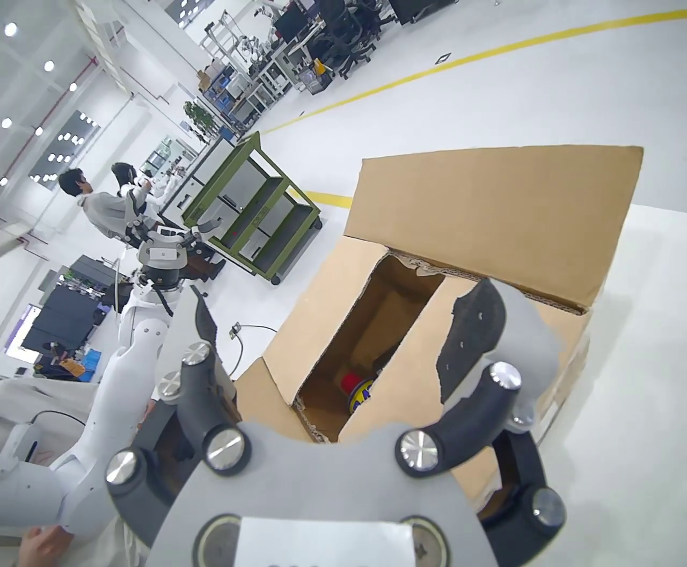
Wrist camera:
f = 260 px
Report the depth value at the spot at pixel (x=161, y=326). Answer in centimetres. 45.4
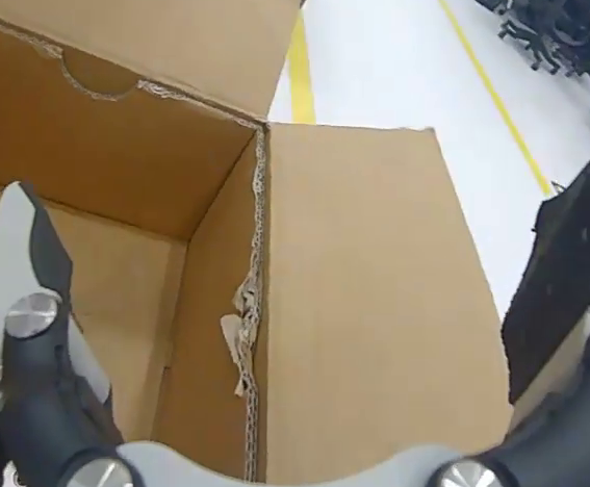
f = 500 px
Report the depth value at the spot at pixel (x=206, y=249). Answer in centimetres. 39.1
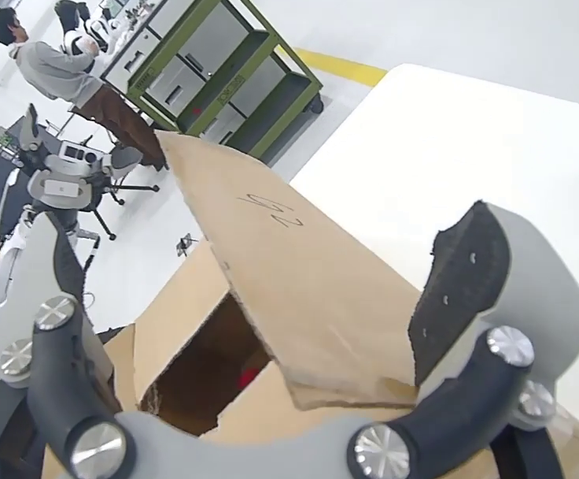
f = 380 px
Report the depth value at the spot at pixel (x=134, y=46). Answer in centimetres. 171.7
